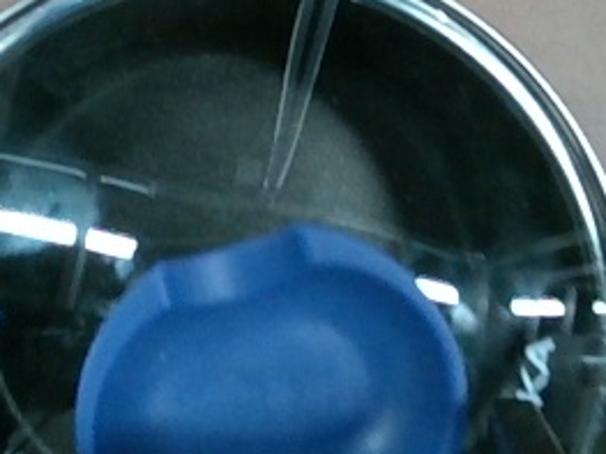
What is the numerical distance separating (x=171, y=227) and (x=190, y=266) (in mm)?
120

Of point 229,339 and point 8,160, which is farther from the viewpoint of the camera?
point 8,160

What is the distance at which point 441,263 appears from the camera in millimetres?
261

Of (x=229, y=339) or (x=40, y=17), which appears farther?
(x=40, y=17)

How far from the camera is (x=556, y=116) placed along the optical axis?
7.68 inches

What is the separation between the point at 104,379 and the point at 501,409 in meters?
0.063

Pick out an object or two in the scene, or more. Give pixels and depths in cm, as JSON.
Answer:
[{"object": "blue lid knob", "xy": [275, 413], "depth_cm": 14.2}]

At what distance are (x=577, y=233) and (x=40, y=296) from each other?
12.9cm

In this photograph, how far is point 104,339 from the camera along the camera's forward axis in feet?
0.453

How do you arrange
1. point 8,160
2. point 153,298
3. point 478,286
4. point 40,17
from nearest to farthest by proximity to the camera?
point 153,298
point 40,17
point 8,160
point 478,286

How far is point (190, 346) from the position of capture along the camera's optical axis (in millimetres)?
140

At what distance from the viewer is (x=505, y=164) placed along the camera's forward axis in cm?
21.9

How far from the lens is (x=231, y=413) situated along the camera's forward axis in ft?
0.464

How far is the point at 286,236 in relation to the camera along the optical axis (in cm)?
14.0

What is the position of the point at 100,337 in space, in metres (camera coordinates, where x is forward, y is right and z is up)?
(0.138, -0.031, -0.017)

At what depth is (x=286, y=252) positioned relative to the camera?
0.140 meters

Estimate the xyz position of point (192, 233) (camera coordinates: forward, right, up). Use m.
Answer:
(0.258, -0.032, -0.002)

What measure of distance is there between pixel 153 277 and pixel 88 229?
10.9 cm
